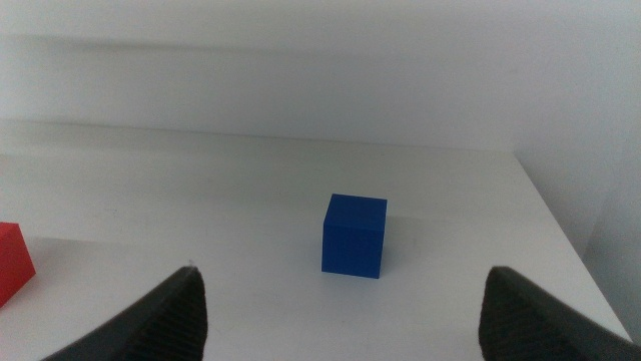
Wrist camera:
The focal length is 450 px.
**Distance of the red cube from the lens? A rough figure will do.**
About 35 cm.

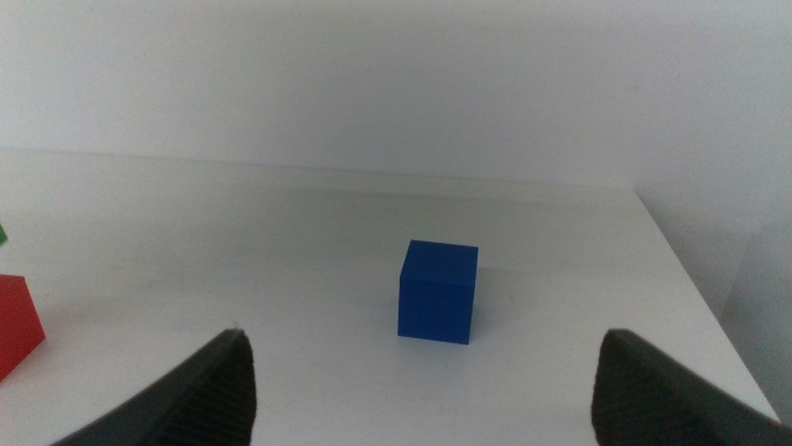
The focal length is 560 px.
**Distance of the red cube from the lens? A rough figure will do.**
About 35 cm.

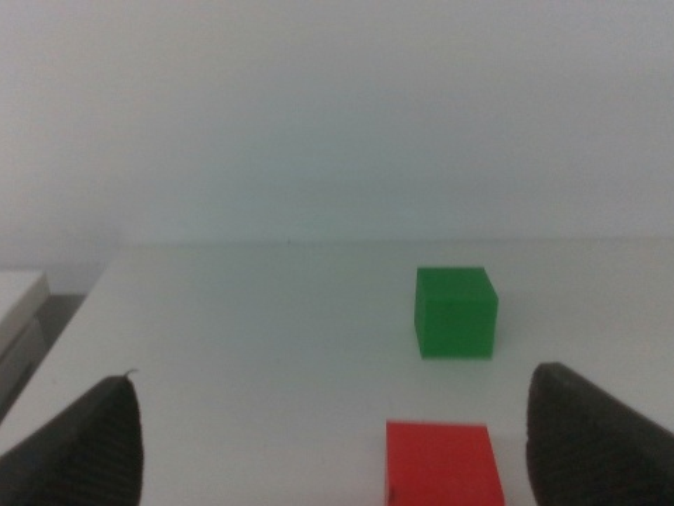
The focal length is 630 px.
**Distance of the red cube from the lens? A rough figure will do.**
About 29 cm.

